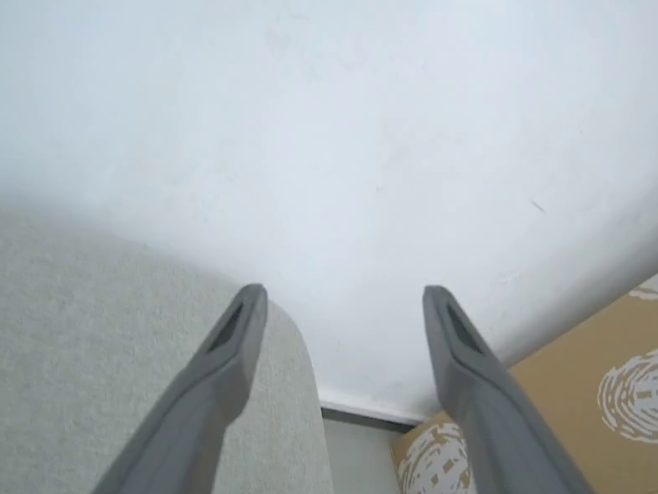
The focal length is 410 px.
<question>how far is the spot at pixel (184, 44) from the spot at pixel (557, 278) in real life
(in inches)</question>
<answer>approx 22.5 in</answer>
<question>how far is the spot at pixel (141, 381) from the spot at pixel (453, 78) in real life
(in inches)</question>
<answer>approx 14.7 in</answer>
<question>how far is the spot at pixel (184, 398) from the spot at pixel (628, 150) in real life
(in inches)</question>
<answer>approx 22.4 in</answer>
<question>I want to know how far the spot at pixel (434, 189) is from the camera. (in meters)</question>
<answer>It's 0.474 m away.</answer>
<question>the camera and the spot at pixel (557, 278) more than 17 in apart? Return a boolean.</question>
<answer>true</answer>
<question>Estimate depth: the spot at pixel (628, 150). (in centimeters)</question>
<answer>The camera is 47.1 cm from the spot at pixel (628, 150).</answer>
